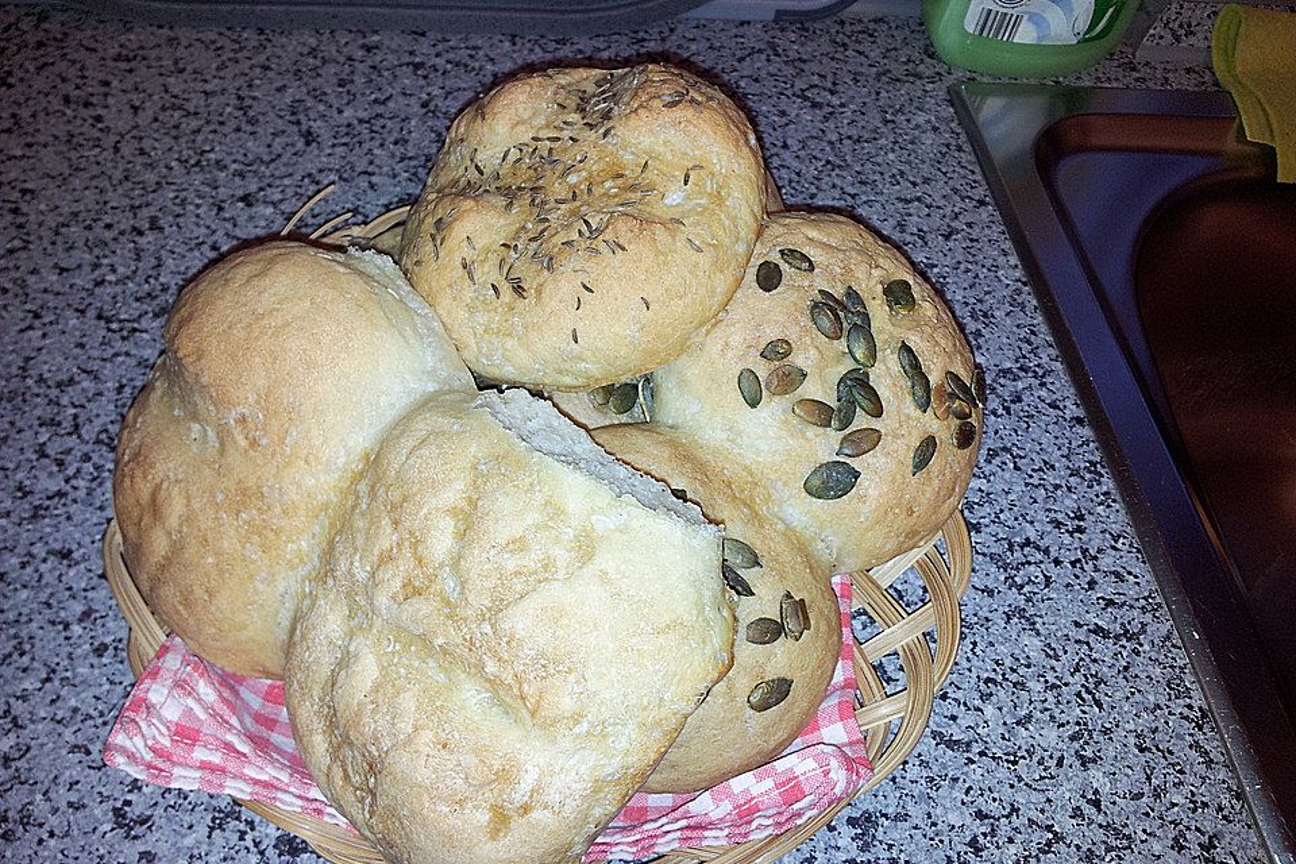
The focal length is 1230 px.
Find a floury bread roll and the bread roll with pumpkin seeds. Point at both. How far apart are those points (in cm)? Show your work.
Floury bread roll: pixel (263, 436), depth ≈ 31.2 cm
Bread roll with pumpkin seeds: pixel (762, 618), depth ≈ 32.3 cm
Offset across the image ≈ 13.6 cm
Depth offset = 32.3 - 31.2 = 1.1 cm
Total distance = √(offset across the image² + depth offset²) = √(13.6² + 1.1²) = 13.6 cm
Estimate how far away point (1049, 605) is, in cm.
41.5
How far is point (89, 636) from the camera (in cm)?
38.0
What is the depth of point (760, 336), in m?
0.342
